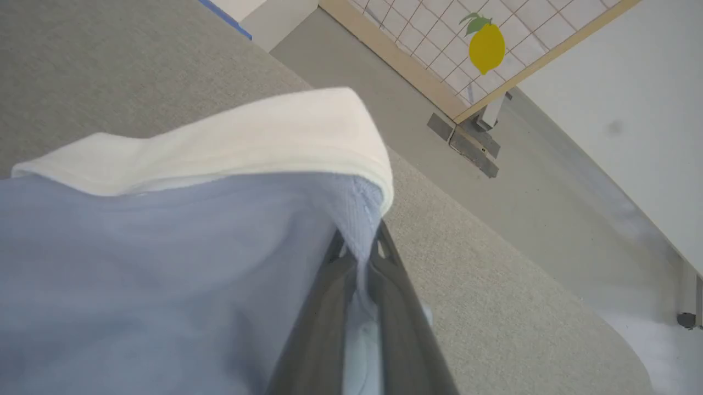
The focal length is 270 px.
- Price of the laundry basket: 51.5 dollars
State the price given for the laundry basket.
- The laundry basket is priced at 51.5 dollars.
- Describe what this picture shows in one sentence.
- A gripper's dark jaws hold up a piece of light blue and cream fabric above a grey-beige surface, with a pale floor and a white tiled panel decorated with a yellow lemon in the background.
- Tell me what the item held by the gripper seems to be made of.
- It seems to be made of soft fabric.
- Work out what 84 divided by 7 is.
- 12
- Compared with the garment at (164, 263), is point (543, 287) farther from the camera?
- yes
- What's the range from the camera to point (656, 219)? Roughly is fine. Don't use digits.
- eight hundred forty-six millimetres
